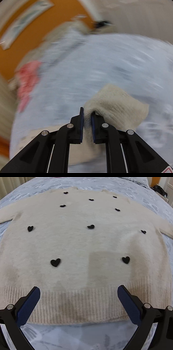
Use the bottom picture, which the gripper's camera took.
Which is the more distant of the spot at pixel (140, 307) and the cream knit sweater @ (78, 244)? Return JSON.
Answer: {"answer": "cream knit sweater @ (78, 244)"}
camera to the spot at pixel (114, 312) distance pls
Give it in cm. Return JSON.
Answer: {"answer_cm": 13.1}
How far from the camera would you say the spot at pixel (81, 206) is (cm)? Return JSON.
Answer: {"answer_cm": 26.2}
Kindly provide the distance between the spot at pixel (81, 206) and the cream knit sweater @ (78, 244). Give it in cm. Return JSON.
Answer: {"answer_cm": 16.5}
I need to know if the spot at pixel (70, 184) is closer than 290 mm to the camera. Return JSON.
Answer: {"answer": false}
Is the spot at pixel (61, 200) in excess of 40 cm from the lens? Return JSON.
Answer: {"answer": false}
